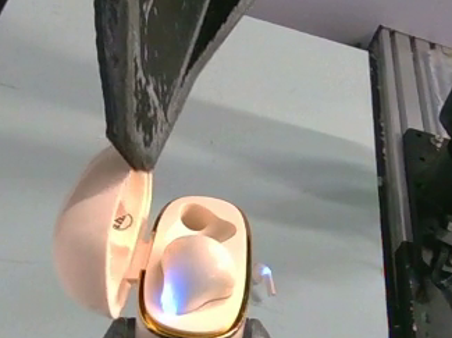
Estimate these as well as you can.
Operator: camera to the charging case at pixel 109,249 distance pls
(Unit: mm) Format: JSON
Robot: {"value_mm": 117}
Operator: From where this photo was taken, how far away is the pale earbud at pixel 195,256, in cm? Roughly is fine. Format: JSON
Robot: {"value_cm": 11}
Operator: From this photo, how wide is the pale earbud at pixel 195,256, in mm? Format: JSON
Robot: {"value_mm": 13}
